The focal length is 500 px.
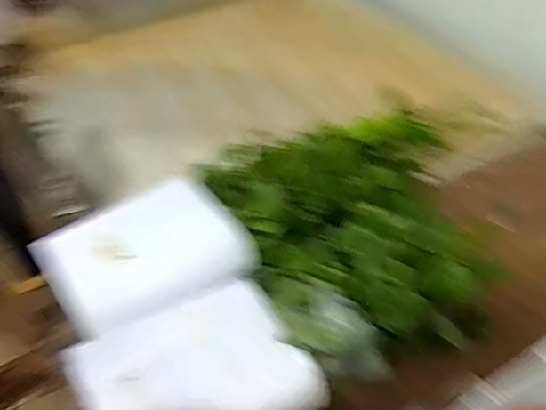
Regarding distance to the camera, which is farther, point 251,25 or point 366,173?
point 251,25

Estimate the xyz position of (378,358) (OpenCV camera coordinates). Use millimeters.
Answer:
(122, 177, 572)

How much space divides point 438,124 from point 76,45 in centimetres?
89.6

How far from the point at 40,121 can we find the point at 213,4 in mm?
623

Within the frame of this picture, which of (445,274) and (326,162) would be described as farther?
(326,162)

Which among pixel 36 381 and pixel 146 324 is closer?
pixel 146 324

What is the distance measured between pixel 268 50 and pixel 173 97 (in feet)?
1.198

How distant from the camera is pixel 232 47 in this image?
1631 mm

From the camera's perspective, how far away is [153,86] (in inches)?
61.20

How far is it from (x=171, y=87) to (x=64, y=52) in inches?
16.11

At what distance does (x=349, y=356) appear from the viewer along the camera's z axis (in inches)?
21.92

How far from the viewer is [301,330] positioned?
0.556 metres

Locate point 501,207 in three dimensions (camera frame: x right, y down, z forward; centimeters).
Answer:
(35.0, 0.4, 76.0)

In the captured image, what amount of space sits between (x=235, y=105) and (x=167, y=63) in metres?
0.346

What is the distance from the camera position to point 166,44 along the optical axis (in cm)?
146.5

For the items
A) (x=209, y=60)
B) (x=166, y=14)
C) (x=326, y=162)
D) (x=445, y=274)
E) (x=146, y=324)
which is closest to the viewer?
(x=146, y=324)

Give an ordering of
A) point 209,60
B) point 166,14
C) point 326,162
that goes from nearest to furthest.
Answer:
1. point 326,162
2. point 166,14
3. point 209,60

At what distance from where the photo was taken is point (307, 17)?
1715 millimetres

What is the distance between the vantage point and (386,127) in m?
0.779

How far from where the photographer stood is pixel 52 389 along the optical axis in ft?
4.954

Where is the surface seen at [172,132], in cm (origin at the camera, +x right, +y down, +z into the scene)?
(-35.4, -25.3, 174.4)

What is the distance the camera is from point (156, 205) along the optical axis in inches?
25.80

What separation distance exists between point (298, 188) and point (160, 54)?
93.3 cm
